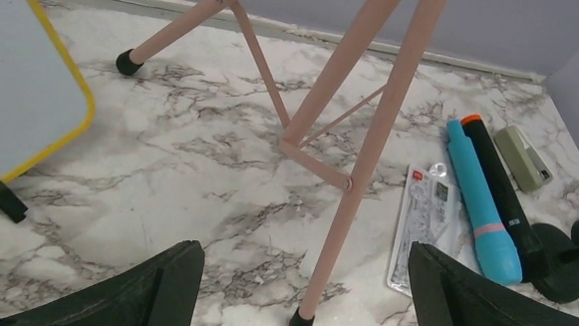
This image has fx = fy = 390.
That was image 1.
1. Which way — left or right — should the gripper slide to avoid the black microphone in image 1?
left
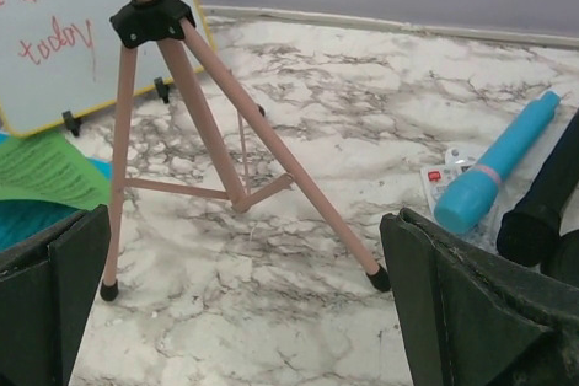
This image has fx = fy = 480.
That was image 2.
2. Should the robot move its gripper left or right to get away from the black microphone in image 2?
left
